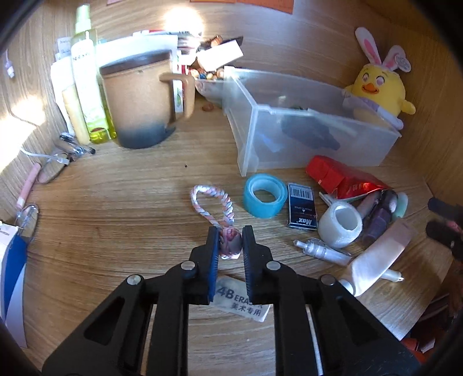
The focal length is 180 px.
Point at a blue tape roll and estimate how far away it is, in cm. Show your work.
Position in the image: (261, 182)
Edge pixels: (244, 189), (284, 203)
Size in the image = √((284 - 244)² + (203 - 189)²) = 42 px
Physical size ≈ 3.6 cm
Depth = focal length × physical size / size in the image = 180 × 3.6 / 42 = 15.4 cm
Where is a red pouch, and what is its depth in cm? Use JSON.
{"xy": [343, 182], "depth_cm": 14.0}
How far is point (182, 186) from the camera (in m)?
0.17
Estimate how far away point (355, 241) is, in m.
0.14
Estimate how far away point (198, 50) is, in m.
0.22
